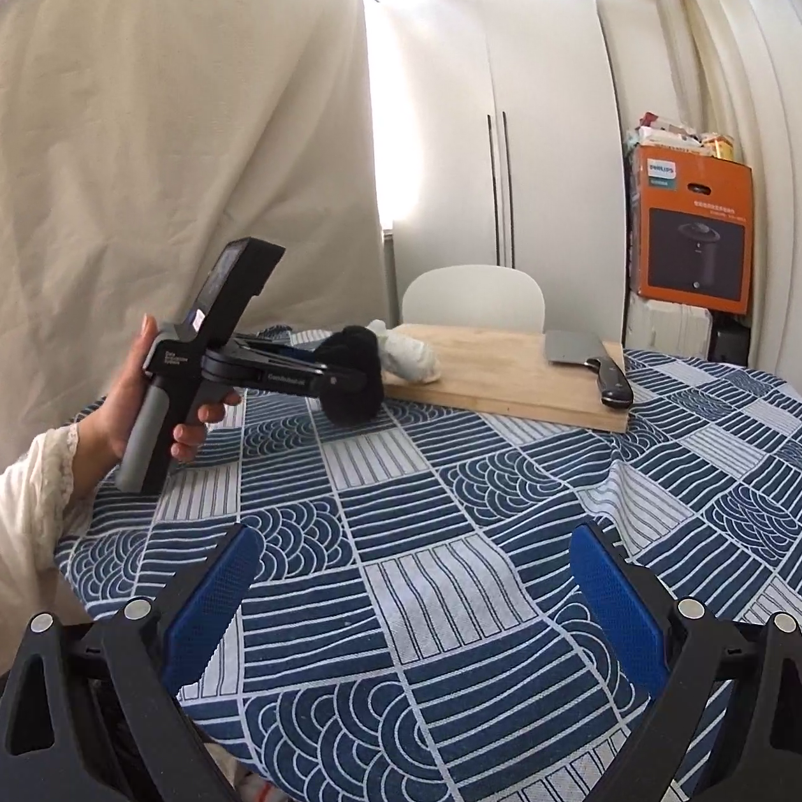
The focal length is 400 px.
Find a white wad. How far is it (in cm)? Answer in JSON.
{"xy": [411, 357], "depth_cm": 36.8}
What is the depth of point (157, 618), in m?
0.063
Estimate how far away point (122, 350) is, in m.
0.491
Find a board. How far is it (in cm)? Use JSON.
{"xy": [507, 376], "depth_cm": 40.6}
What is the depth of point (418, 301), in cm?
104.2
